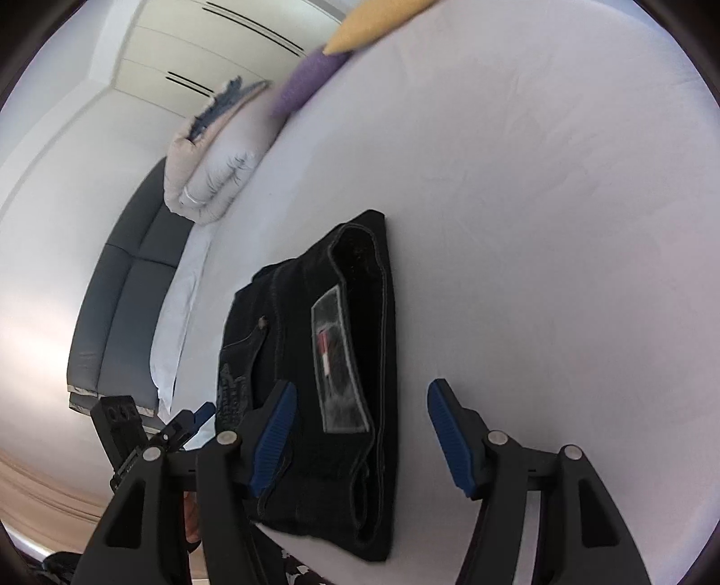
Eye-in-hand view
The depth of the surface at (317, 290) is 6.7 inches.
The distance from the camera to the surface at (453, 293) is 5.3 inches.
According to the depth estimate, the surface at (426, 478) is 4.4 inches from the camera.
